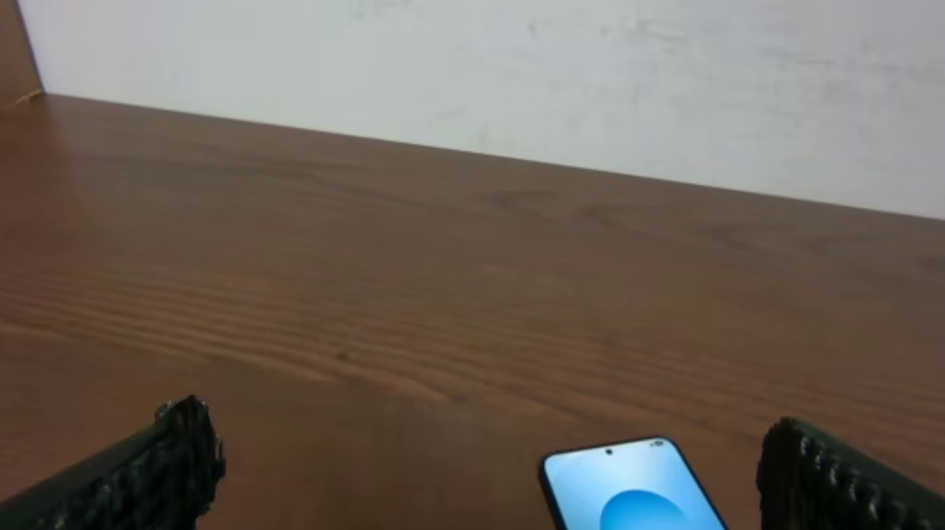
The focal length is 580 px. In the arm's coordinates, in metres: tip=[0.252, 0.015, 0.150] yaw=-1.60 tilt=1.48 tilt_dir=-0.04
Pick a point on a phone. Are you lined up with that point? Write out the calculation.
Phone: pixel (632, 509)
Where the gripper would land if lowered vertically: below the image
Error right in the image: about 0.083 m
Error up in the image: about 0.098 m
Image right, in the arm's axes = (cos(yaw), sin(yaw)) = (cos(-1.60), sin(-1.60)) = (-0.029, -1.000)
Image up, in the arm's axes = (-sin(yaw), cos(yaw)) = (1.000, -0.029)
Move = error right * image right + error up * image up = 0.083 * (-0.029, -1.000) + 0.098 * (1.000, -0.029) = (0.096, -0.086) m
Goal = tip + move = (0.252, 0.015) + (0.096, -0.086) = (0.348, -0.071) m
Distance to move = sqrt(0.096^2 + (-0.086)^2) = 0.129 m
Lined up (within 0.02 m)? 0.129 >= 0.02, so no
